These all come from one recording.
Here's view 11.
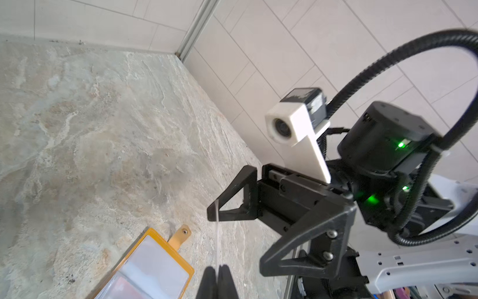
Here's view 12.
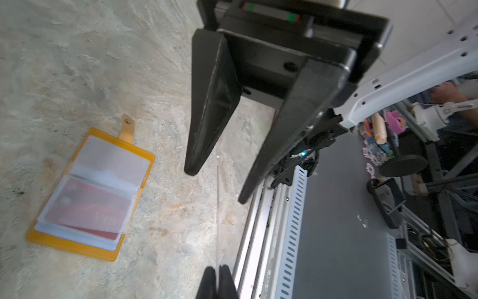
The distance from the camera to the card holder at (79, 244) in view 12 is 22 cm.
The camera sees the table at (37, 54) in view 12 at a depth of 28 cm.
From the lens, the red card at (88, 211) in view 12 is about 24 cm away.
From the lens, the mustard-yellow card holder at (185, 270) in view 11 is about 31 cm away.
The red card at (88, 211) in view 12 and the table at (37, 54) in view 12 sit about 25 cm from each other.
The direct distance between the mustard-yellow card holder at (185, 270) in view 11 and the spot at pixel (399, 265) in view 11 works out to 39 cm.
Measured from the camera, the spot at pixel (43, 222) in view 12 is 21 cm away.
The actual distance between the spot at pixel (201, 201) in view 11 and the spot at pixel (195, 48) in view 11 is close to 59 cm.
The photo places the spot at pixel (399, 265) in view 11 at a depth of 38 cm.
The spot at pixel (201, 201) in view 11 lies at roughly 43 cm from the camera.
